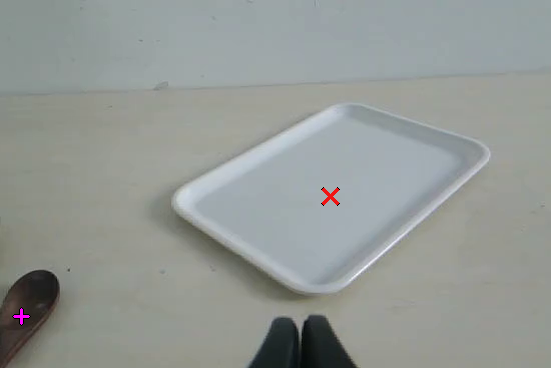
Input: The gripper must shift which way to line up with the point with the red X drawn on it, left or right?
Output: right
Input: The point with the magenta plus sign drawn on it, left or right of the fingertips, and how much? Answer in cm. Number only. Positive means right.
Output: -18.8
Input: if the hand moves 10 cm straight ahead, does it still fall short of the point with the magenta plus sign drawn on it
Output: Yes
